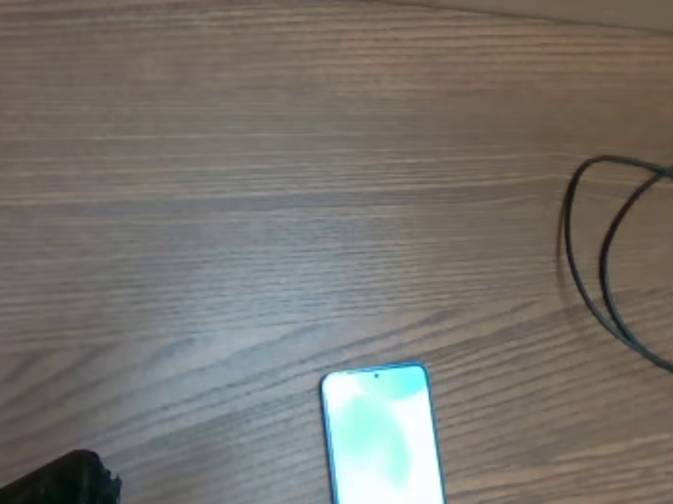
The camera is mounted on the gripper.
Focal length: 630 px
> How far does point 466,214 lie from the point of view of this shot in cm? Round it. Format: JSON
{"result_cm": 49}
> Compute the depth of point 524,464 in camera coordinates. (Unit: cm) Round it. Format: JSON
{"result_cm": 45}
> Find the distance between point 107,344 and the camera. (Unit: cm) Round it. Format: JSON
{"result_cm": 40}
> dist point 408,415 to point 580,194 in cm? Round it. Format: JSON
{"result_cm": 25}
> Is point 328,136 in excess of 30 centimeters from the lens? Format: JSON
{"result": true}
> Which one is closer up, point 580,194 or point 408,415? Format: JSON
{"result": "point 408,415"}
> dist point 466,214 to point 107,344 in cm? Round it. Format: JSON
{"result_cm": 27}
